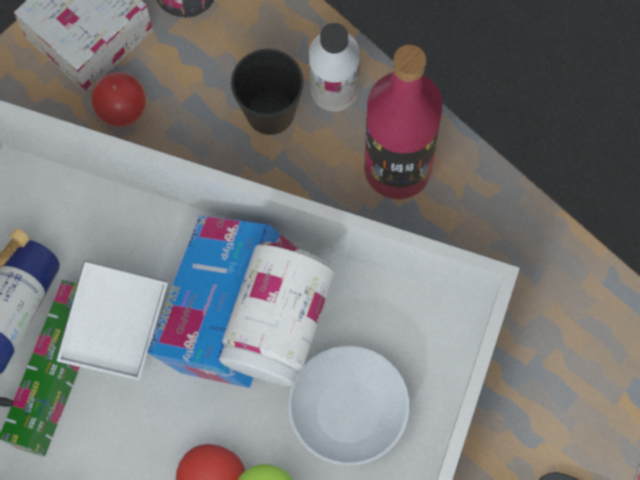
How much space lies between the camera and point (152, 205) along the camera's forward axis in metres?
1.776

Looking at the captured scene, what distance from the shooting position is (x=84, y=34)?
1763 mm

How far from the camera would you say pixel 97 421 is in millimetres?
1706

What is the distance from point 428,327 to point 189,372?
0.262 meters

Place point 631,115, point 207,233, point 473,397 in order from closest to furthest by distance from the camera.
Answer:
point 473,397
point 207,233
point 631,115

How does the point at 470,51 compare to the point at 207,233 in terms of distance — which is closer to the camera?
the point at 207,233

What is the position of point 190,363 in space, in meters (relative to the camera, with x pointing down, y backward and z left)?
(0.127, -1.644, 0.133)

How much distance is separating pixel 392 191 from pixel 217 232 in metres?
0.203

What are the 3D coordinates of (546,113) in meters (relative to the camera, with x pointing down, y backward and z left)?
(-0.209, -2.643, -0.373)

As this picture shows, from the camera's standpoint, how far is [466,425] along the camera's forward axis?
1.582 meters

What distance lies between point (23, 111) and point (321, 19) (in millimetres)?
370

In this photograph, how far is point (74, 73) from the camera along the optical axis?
1778 mm

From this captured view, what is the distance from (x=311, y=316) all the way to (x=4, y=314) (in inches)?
12.68

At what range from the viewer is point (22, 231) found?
1.690 metres

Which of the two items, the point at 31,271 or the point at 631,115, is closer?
the point at 31,271

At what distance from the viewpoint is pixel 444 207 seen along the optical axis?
5.822ft

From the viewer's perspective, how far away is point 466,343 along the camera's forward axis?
1.726m
